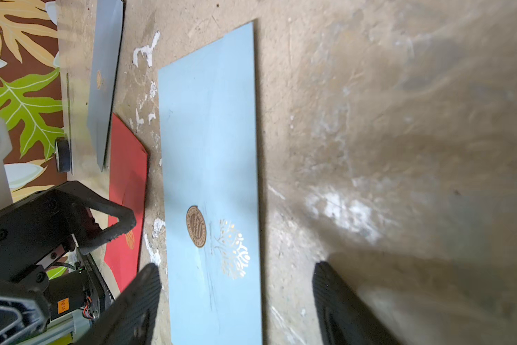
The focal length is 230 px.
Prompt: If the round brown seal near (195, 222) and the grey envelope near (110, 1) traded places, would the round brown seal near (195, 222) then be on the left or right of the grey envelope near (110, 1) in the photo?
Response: left

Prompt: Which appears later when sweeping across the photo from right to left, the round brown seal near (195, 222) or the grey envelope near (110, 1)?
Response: the grey envelope

